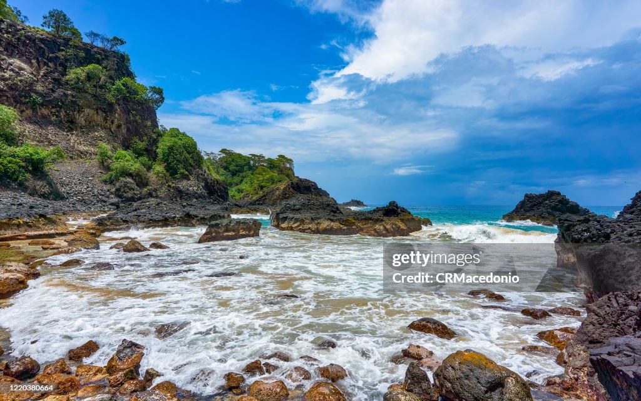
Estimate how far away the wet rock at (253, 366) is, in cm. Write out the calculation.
Edges: (242, 370), (264, 370)
Real size ≈ 29.4 cm
Size in the image = 264 − 242 = 22 px
Focal length ≈ 290 px
Distance from the camera = focal length × real size ÷ size in the image = 290 × 29.4 ÷ 22 = 387.5 cm
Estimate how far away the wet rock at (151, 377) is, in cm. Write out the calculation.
Edges: (159, 372), (146, 385)
Real size ≈ 24.2 cm
Size in the image = √((159 − 146)² + (385 − 372)²) = 18 px
Distance from the camera = focal length × real size ÷ size in the image = 290 × 24.2 ÷ 18 = 389.9 cm
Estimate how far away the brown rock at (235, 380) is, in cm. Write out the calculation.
Edges: (224, 380), (245, 380)
Real size ≈ 25.4 cm
Size in the image = 245 − 224 = 21 px
Distance from the camera = focal length × real size ÷ size in the image = 290 × 25.4 ÷ 21 = 350.8 cm
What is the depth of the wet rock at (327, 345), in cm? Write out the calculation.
Edges: (315, 345), (336, 344)
Real size ≈ 32.7 cm
Size in the image = √((336 − 315)² + (345 − 344)²) = 21 px
Distance from the camera = focal length × real size ÷ size in the image = 290 × 32.7 ÷ 21 = 451.6 cm
